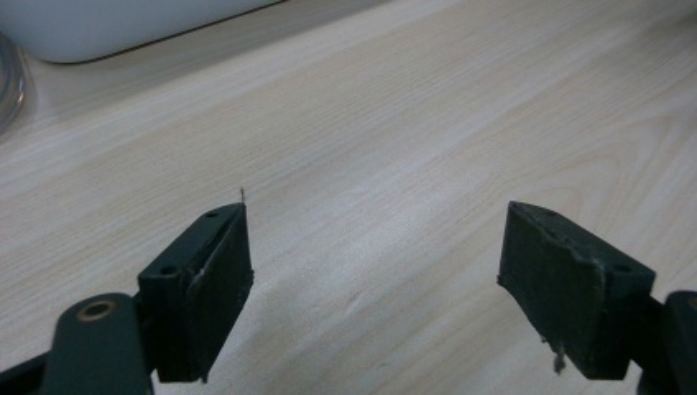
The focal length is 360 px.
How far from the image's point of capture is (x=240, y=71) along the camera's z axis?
17.4 cm

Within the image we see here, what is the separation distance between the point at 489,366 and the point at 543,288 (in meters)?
0.049

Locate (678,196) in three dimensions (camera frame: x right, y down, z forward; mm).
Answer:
(137, 0, 148)

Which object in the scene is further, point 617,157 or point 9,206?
point 617,157

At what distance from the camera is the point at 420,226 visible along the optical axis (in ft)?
0.447

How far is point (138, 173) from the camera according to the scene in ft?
0.469

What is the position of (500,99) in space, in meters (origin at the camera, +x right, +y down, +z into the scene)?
(0.073, -0.047, 0.171)

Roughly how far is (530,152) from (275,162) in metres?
0.111

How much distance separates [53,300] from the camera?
0.117 metres

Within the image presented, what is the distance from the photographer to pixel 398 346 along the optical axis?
0.114 metres

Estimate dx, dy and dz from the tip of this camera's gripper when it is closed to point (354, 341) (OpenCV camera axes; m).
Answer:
(-0.008, 0.039, 0.001)

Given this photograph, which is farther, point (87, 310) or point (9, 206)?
point (9, 206)

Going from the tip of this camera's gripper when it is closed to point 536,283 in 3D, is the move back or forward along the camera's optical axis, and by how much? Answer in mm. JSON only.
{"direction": "back", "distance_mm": 35}

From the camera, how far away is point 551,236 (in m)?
0.073

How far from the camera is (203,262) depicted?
0.071 m

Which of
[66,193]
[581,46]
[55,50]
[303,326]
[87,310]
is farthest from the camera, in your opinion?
[581,46]

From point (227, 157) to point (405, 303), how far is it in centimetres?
9.2

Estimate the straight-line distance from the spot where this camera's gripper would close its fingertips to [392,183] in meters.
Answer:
0.035

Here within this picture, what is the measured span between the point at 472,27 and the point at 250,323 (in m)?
0.189

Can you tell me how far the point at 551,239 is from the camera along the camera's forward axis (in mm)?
72

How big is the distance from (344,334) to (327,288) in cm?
1.6

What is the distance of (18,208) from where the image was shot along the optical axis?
0.133 meters

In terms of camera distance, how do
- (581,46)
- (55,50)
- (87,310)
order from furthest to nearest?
(581,46) > (55,50) > (87,310)

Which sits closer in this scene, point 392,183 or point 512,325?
point 512,325

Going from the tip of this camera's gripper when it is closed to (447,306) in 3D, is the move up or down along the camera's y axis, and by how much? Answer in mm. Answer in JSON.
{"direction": "down", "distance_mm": 30}

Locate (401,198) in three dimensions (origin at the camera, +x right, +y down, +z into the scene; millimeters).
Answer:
(21, 0, 142)

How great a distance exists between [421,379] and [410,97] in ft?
0.393
